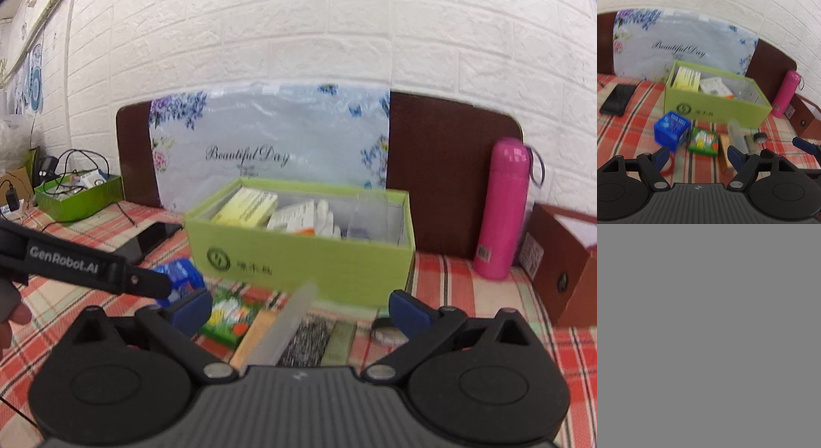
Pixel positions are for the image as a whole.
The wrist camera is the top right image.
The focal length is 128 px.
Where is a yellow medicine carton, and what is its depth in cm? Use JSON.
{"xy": [687, 79], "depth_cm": 33.6}
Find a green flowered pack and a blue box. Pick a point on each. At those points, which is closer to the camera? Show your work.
Green flowered pack: pixel (703, 141), depth ≈ 26.3 cm
Blue box: pixel (672, 129), depth ≈ 22.3 cm
Depths: 22.3 < 26.3
Closer to the camera: blue box
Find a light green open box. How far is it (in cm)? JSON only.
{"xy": [717, 105], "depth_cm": 29.3}
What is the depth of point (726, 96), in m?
0.310
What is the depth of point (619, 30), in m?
0.293
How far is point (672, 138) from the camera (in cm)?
21.6
